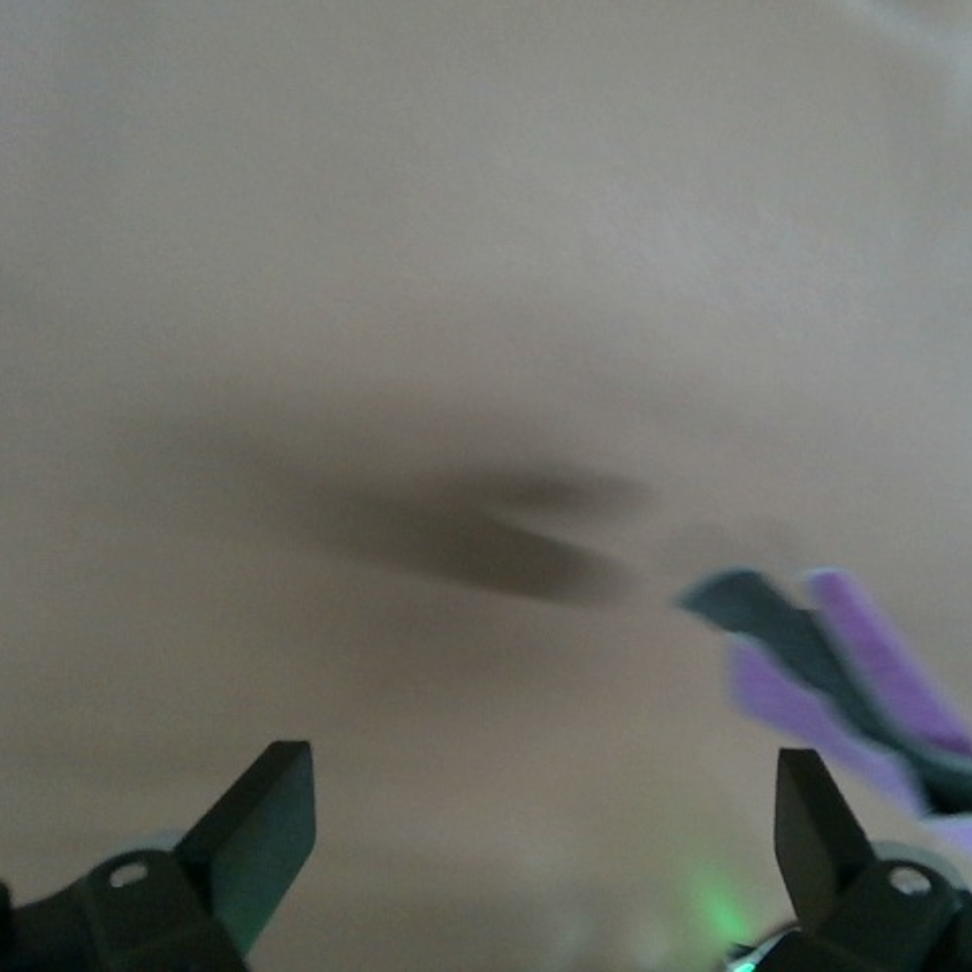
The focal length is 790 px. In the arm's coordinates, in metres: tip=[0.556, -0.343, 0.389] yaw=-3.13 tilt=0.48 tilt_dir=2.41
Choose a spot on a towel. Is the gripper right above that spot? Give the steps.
Towel: pixel (853, 687)
Spot straight below the gripper: (355, 372)
Offset right in the picture ≈ 0.225 m
Offset up in the picture ≈ -0.153 m
Picture right, in the arm's axes = (cos(yaw), sin(yaw)) = (cos(-3.13), sin(-3.13)) = (-1.000, -0.012)
Picture up, in the arm's axes = (-sin(yaw), cos(yaw)) = (0.012, -1.000)
Move = offset right × picture right + offset up × picture up = 0.225 × (-1.000, -0.012) + (-0.153) × (0.012, -1.000) = (-0.227, 0.150) m
New position = tip + move = (0.556, -0.343) + (-0.227, 0.150) = (0.329, -0.193) m
Length of the move = √((-0.227)² + 0.150²) = 0.272 m
Lined up (within 0.02 m)? 0.272 ≥ 0.02, so no
